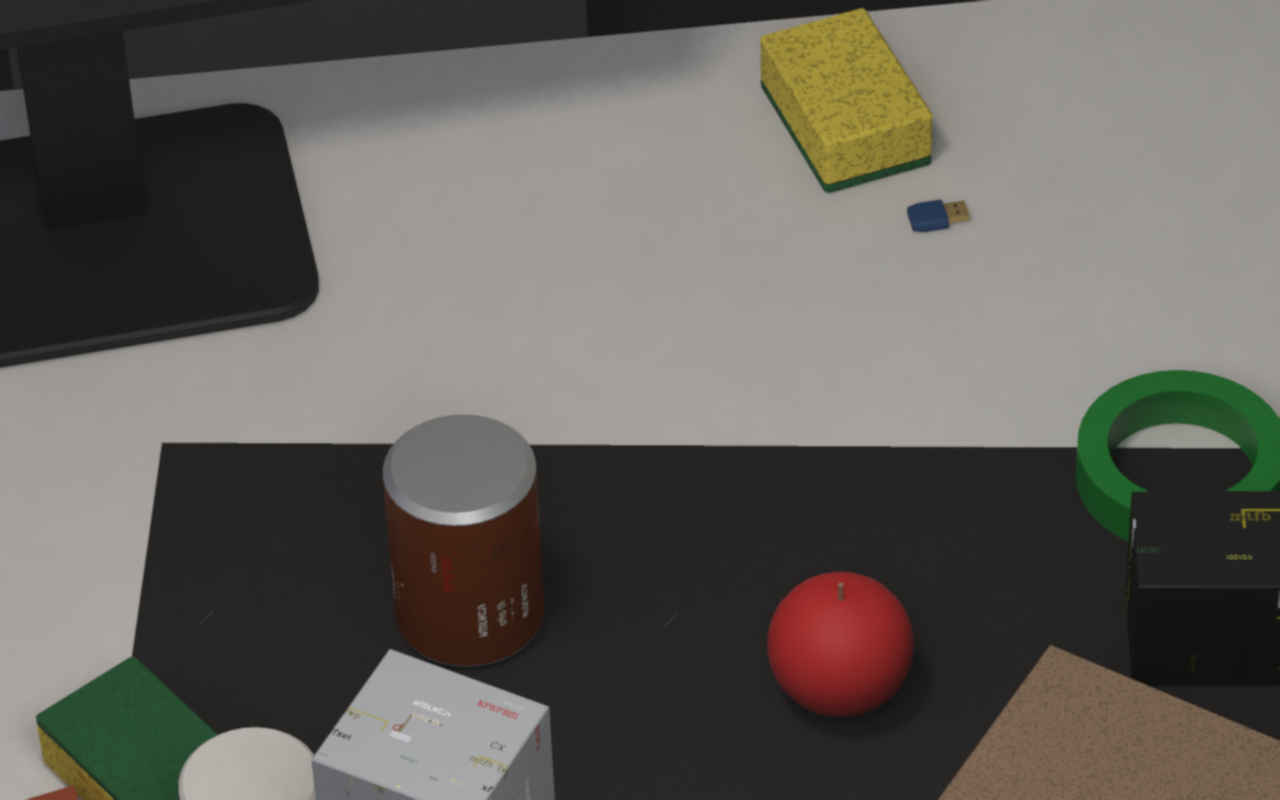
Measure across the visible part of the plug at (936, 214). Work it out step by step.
Physical size ≈ 3.2 cm
Opposite edges: (909, 219), (967, 210)
Size in pixels = √((967 − 909)² + (219 − 210)²) = 59 px
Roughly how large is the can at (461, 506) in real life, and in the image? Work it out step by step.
Physical size ≈ 12.5 cm
Opposite edges: (455, 415), (474, 665)
Size in pixels = √((474 − 455)² + (665 − 415)²) = 251 px
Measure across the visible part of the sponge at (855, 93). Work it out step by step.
Physical size ≈ 7.1 cm
Opposite edges: (790, 133), (901, 66)
Size in pixels = √((901 − 790)² + (133 − 66)²) = 130 px
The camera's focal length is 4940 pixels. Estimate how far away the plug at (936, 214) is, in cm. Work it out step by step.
Distance = focal length × physical size ÷ size in pixels = 4940 × 3.2 ÷ 59 = 267.9 cm
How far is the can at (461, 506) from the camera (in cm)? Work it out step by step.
Distance = focal length × physical size ÷ size in pixels = 4940 × 12.5 ÷ 251 = 246.0 cm
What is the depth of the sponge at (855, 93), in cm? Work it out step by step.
Distance = focal length × physical size ÷ size in pixels = 4940 × 7.1 ÷ 130 = 269.8 cm
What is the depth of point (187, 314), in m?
2.605
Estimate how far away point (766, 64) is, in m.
2.710
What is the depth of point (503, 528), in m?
2.371
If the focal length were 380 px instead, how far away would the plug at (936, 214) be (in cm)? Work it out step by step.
Distance = focal length × physical size ÷ size in pixels = 380 × 3.2 ÷ 59 = 20.6 cm
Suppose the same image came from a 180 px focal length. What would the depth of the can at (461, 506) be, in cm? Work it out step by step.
Distance = focal length × physical size ÷ size in pixels = 180 × 12.5 ÷ 251 = 9.0 cm
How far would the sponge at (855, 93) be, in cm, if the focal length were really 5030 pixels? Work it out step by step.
Distance = focal length × physical size ÷ size in pixels = 5030 × 7.1 ÷ 130 = 274.7 cm
